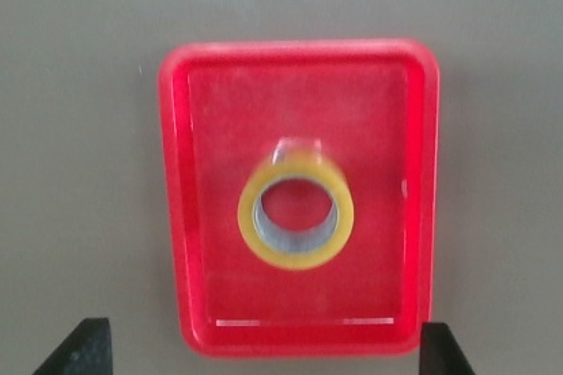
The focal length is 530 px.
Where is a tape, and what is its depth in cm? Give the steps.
Position in the image: (284, 249)
Endpoints: (295, 151), (295, 269)
Apparent size = 269 - 151 = 118 px
Physical size ≈ 11.6 cm
Distance = focal length · physical size / apparent size = 530 · 11.6 / 118 = 52.1 cm
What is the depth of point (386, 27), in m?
0.512
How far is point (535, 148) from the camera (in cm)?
53.9
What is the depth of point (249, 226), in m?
0.507
